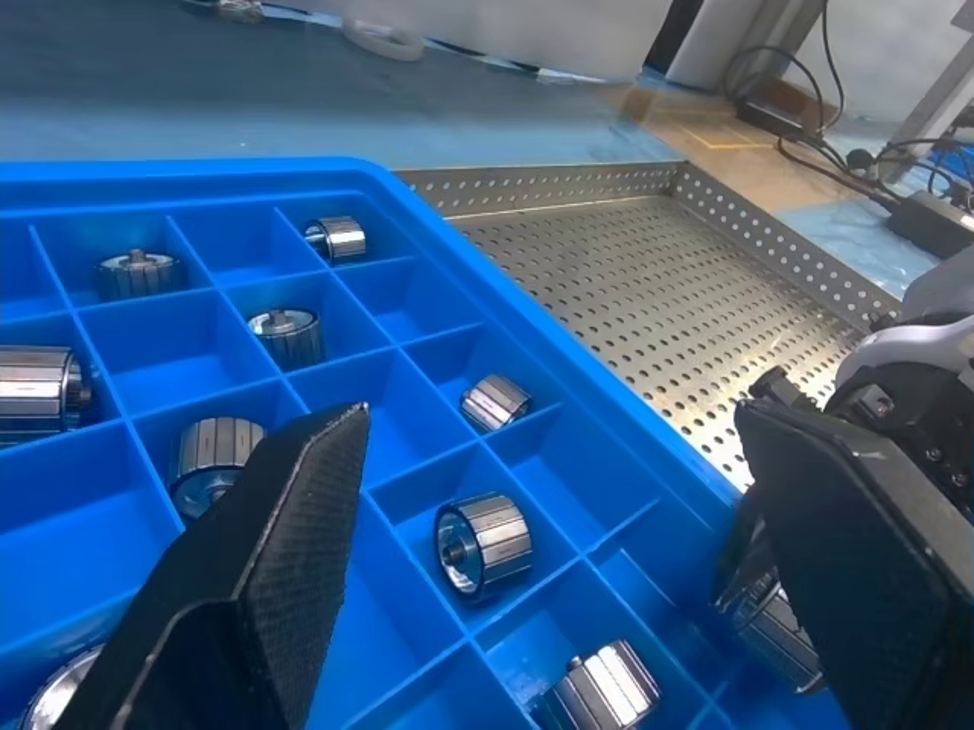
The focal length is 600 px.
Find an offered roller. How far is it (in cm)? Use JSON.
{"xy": [289, 333], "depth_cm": 23.8}
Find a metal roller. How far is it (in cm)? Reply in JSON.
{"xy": [481, 539], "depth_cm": 19.2}
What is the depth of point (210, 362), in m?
0.247
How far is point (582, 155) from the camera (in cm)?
59.2
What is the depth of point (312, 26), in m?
0.620
